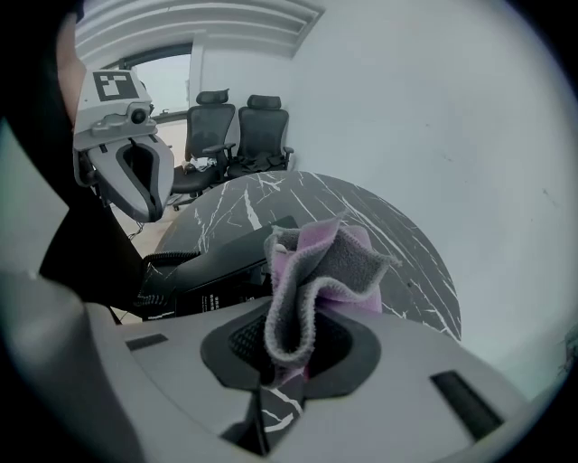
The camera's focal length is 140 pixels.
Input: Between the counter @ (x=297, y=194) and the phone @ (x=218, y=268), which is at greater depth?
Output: counter
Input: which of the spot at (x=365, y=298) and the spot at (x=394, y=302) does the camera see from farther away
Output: spot at (x=394, y=302)
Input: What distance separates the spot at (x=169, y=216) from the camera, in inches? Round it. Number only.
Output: 45
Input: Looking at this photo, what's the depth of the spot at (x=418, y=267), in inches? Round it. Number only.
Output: 11
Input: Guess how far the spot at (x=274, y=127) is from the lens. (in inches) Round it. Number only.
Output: 47
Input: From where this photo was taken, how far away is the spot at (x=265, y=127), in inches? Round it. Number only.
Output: 46
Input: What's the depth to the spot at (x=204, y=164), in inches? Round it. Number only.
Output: 39
